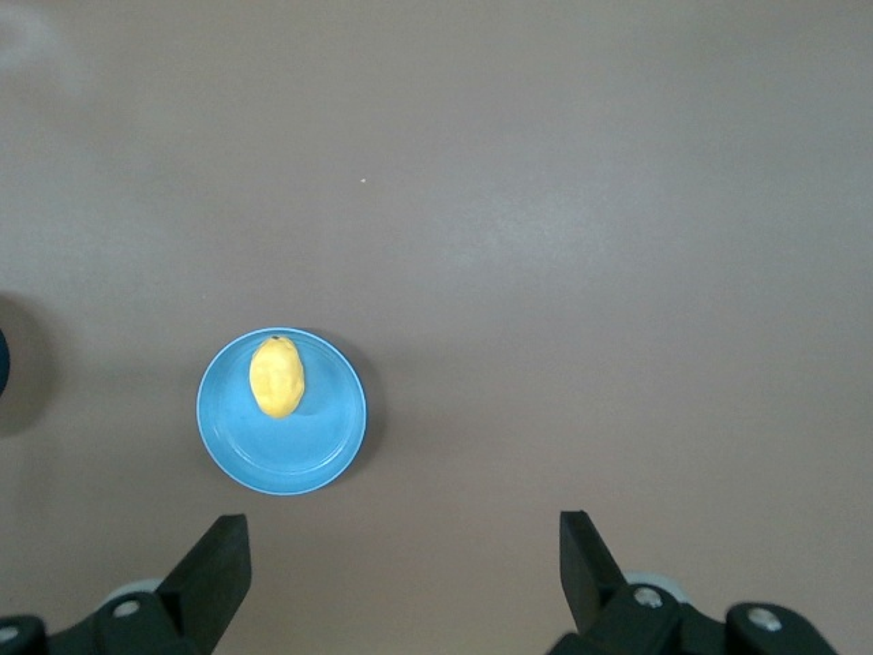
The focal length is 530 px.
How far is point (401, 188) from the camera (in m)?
0.604
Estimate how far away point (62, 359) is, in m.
0.628
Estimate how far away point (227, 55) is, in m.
0.592
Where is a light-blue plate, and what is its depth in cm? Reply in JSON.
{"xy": [295, 453], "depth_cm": 62.7}
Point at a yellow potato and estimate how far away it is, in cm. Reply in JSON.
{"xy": [277, 367], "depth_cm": 56.4}
